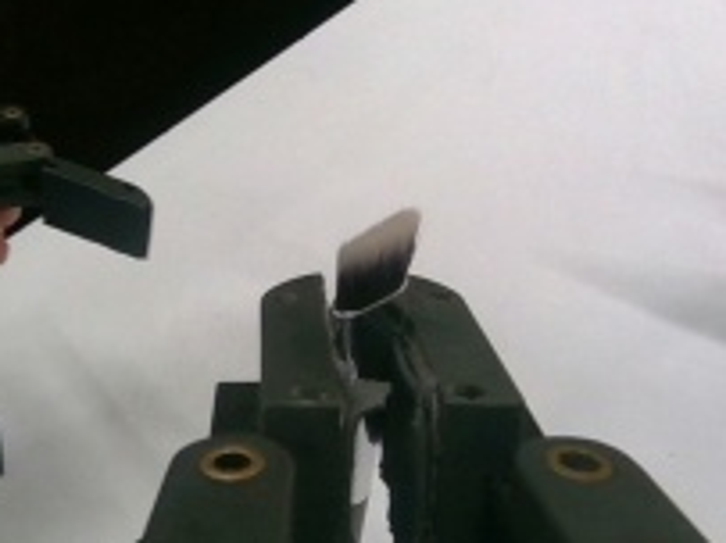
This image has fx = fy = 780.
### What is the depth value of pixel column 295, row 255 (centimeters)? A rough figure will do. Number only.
38

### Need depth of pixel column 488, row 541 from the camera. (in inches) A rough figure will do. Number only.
3

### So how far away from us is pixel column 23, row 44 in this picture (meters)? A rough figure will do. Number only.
1.12

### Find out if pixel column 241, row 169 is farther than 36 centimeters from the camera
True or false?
true

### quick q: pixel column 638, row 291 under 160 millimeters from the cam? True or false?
false

